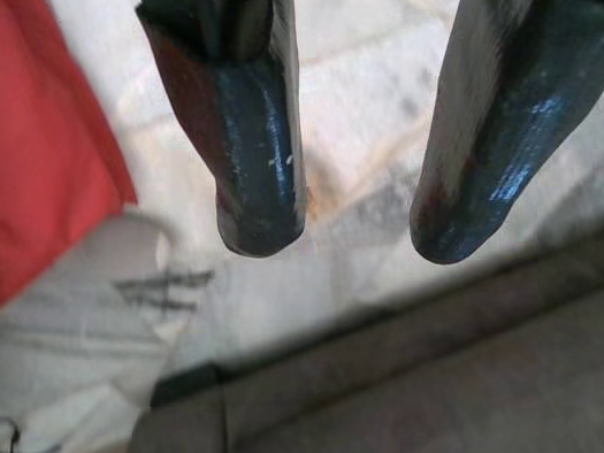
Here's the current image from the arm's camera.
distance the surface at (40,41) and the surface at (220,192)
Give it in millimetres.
533 millimetres.
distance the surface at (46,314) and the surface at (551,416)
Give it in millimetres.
817 millimetres.
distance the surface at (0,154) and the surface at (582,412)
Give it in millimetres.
788 millimetres.
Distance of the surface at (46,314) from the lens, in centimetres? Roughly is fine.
78 centimetres.
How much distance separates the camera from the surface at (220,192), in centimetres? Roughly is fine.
7 centimetres.
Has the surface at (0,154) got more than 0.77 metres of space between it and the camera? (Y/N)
N.
